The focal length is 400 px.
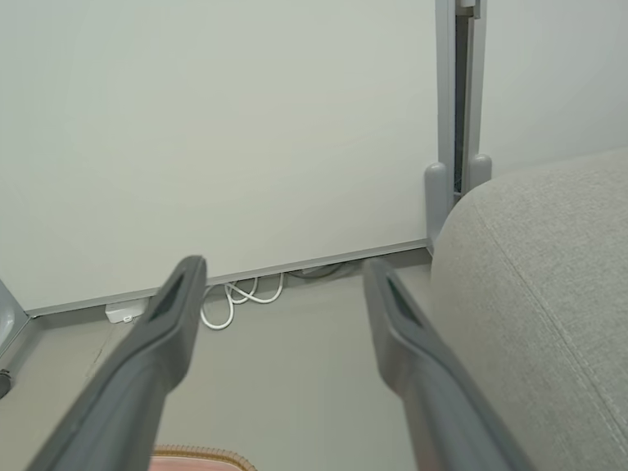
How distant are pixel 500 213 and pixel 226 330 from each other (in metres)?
0.598

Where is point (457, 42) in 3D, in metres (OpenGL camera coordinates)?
(0.224, 0.305, -0.648)

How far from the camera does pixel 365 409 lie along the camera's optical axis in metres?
0.621

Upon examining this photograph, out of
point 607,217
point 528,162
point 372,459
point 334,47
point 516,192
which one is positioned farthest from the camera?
point 528,162

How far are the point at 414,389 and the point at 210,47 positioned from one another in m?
0.659

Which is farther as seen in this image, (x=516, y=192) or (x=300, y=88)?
(x=300, y=88)

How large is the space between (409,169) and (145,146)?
0.479m

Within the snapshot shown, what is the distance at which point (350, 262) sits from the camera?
94.3 cm

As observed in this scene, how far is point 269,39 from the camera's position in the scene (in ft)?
2.039

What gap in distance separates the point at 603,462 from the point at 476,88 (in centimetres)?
60.3

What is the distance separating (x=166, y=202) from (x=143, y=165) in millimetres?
82

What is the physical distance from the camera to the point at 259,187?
750mm

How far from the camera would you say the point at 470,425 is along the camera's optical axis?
0.063 m

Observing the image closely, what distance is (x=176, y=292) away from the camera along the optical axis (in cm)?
9.1

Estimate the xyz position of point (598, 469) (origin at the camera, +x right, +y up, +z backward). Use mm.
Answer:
(157, -129, -219)

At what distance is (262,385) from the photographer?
69.0cm

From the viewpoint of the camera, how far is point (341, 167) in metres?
0.741

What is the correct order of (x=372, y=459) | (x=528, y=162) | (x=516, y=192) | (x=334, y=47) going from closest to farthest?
(x=516, y=192), (x=372, y=459), (x=334, y=47), (x=528, y=162)

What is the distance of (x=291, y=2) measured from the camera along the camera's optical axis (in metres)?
0.598

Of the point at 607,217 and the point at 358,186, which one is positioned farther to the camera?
the point at 358,186

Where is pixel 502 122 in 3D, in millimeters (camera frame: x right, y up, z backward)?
(325, 196, -717)

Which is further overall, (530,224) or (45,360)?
(45,360)

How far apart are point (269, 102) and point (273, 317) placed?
1.395 ft
